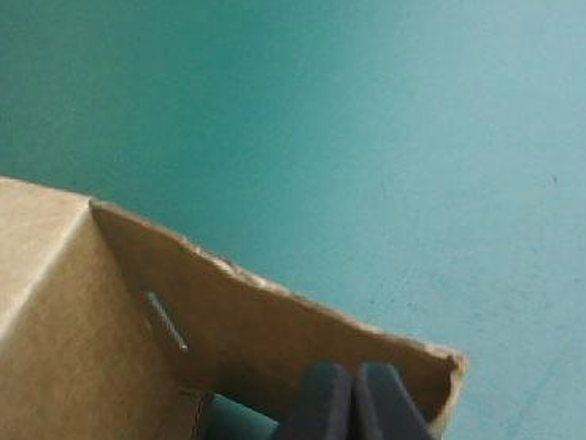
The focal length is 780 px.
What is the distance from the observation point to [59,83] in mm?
459

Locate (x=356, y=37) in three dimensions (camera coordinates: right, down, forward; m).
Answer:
(0.037, -0.105, 0.448)

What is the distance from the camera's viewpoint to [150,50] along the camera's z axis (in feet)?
1.514

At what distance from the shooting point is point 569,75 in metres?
0.422

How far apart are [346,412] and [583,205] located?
12.72 inches

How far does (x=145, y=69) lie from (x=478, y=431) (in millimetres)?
269

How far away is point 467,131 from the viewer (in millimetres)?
417

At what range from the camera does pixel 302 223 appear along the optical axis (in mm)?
408

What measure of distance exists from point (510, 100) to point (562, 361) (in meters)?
0.143

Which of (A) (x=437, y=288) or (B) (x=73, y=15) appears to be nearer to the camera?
(A) (x=437, y=288)

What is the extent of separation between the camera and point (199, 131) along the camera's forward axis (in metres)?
0.436

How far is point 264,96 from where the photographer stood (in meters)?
0.440

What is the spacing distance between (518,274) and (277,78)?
0.172 metres

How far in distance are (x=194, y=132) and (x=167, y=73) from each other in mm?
43

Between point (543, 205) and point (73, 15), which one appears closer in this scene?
point (543, 205)

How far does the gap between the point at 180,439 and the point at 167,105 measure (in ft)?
0.609

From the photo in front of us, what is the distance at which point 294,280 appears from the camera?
0.396 metres

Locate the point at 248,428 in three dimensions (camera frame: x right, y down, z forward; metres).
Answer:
(-0.021, 0.097, 0.370)

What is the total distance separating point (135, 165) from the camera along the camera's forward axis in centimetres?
43.2

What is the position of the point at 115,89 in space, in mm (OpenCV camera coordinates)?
(-101, -74, 453)
